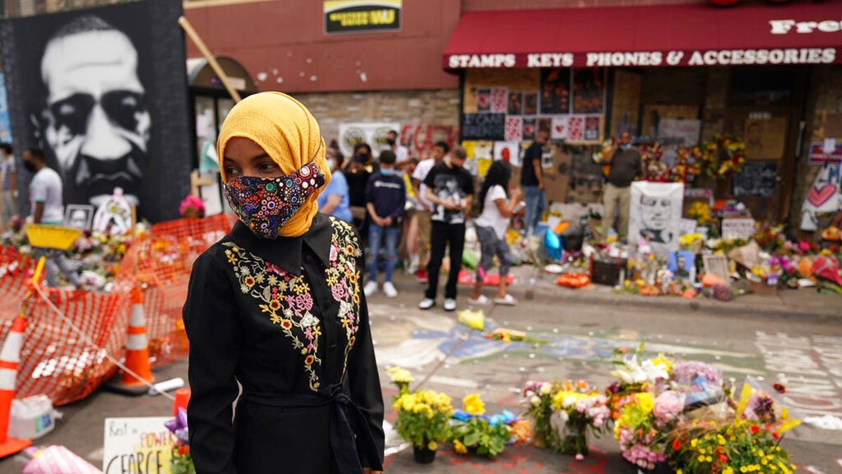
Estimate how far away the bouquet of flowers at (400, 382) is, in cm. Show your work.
Endpoints: (395, 366), (409, 393)
Physical size ≈ 21.2 cm
Size in the image = sqrt((409 - 395)^2 + (393 - 366)^2) = 30 px
Focal length ≈ 590 px
Depth = focal length * physical size / size in the image = 590 * 21.2 / 30 = 416.9 cm
